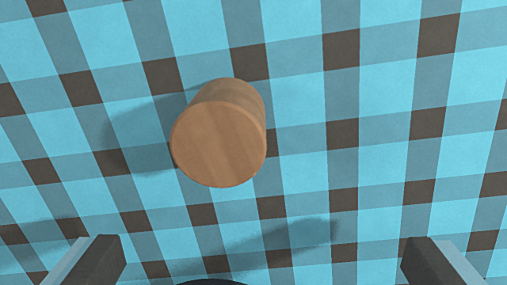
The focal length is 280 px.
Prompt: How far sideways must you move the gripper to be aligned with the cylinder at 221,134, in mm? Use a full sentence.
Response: The side-to-side move that centers the gripper on the cylinder at 221,134 is 11 mm to the left.

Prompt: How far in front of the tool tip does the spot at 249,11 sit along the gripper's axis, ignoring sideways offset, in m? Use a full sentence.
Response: Looking down the gripper's axis, the fingertips are behind the spot at 249,11 by 0.024 m.

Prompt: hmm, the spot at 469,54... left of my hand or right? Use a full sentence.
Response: The spot at 469,54 lies to the gripper's right.

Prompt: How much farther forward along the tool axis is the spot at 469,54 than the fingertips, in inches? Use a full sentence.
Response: The along-axis distance from the fingertips to the spot at 469,54 works out to 1.0 in.

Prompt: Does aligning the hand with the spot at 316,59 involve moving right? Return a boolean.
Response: True

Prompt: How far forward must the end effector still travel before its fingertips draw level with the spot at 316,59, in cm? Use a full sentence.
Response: Along the gripper's pointing direction, the spot at 316,59 lies ahead of the fingertips by 2.4 cm.

